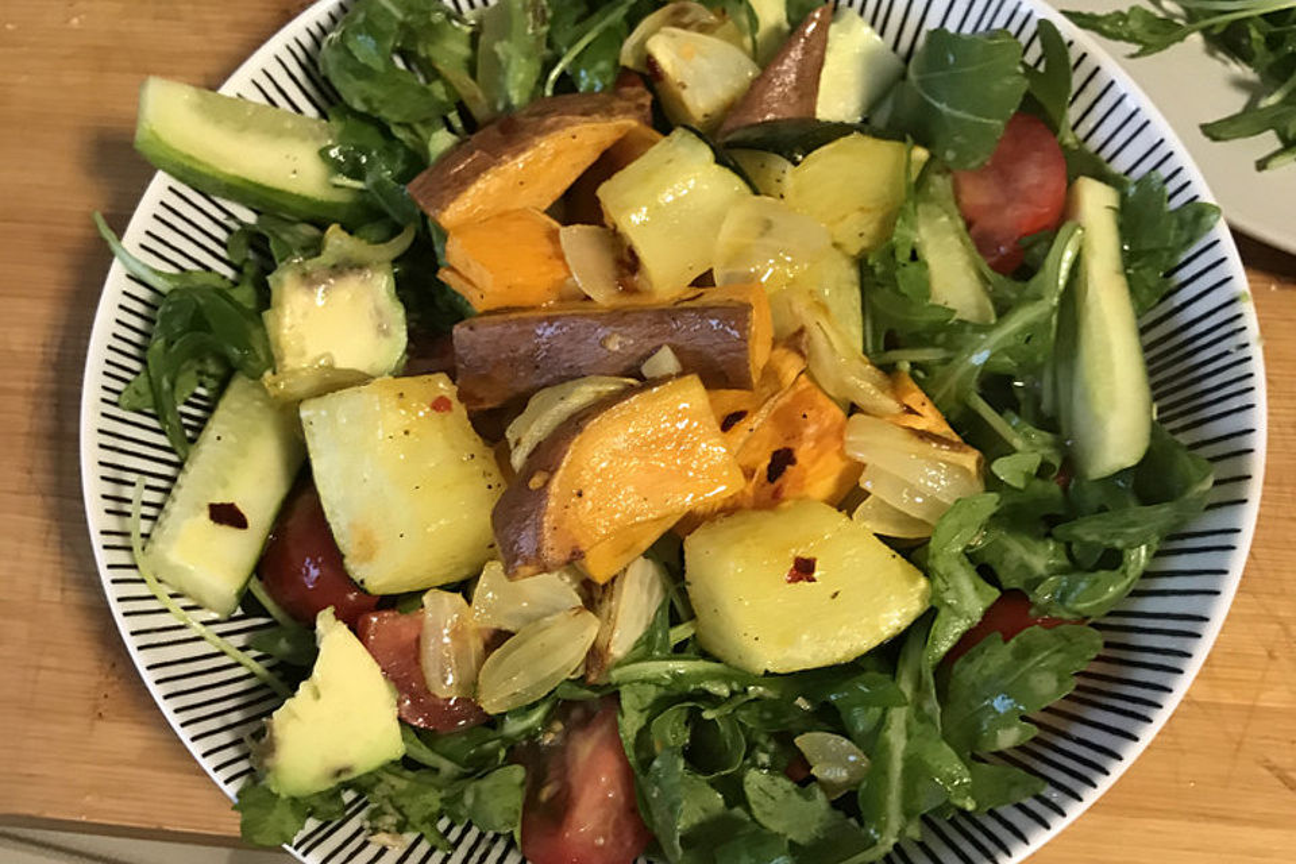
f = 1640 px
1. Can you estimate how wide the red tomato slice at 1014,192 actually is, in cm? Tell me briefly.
Around 2.4 centimeters, I'd say.
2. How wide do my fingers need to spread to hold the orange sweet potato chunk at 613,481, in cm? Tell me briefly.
Just about 2.8 centimeters.
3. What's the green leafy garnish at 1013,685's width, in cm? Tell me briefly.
Close to 2.0 centimeters.
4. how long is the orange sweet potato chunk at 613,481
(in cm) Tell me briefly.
It's about 4.8 centimeters long.
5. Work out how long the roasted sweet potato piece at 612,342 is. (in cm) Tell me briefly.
Somewhere around 6.2 centimeters.
